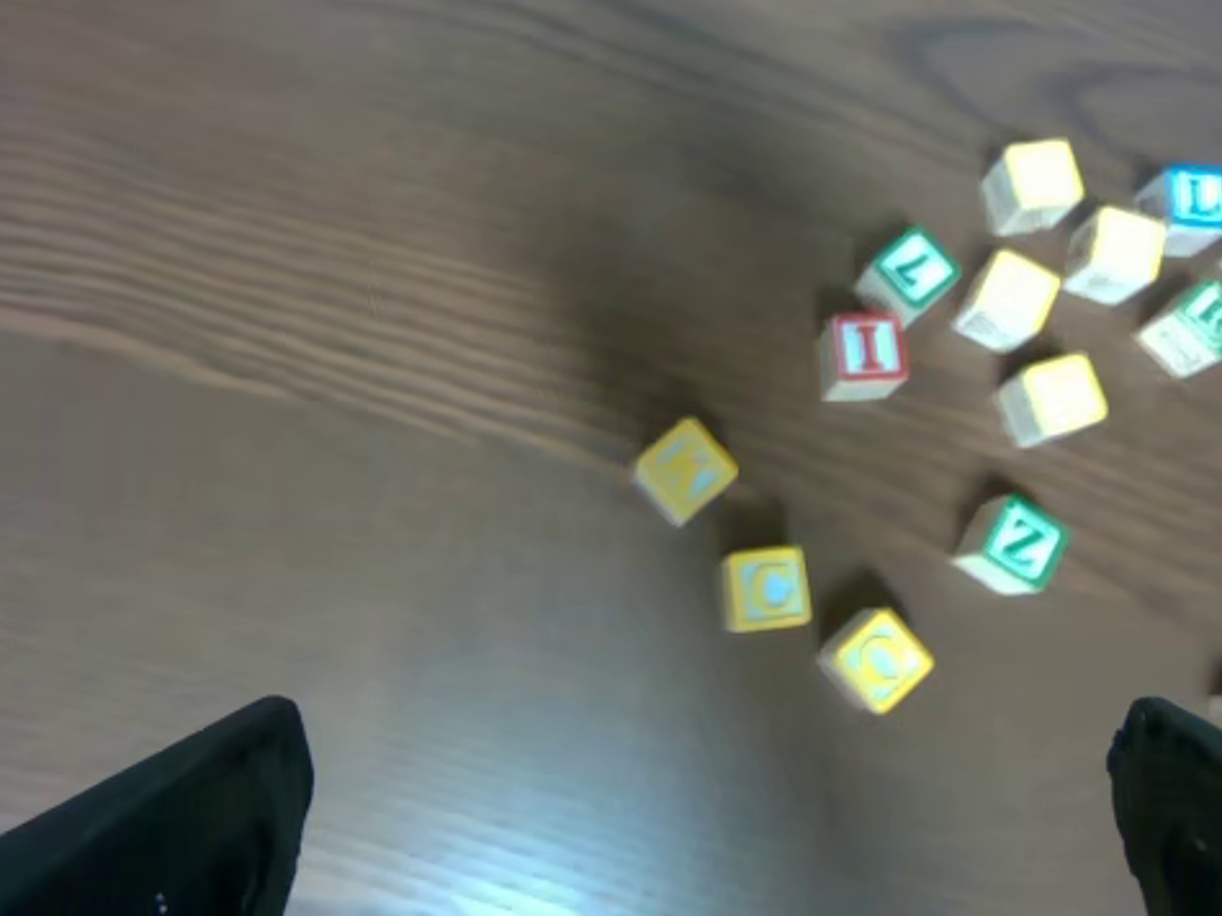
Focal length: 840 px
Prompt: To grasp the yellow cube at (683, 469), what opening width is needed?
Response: approximately 1.3 inches

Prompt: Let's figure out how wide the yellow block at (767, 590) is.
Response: approximately 1.3 inches

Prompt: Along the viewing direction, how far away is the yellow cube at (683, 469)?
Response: approximately 13.2 inches

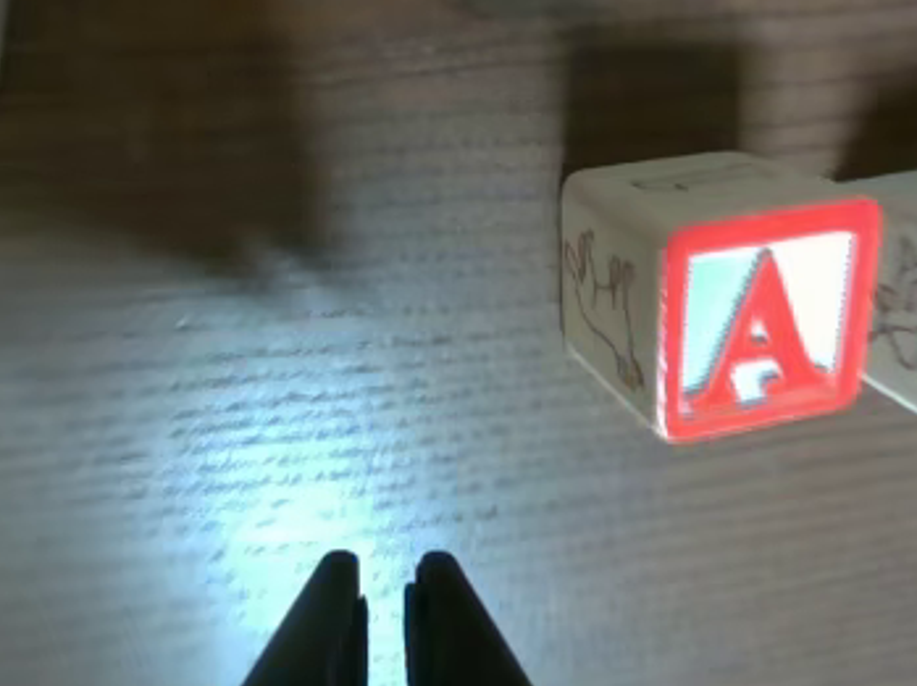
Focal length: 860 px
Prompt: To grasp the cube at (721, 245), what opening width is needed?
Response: approximately 1.6 inches

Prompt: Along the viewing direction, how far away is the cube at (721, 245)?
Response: approximately 4.0 inches

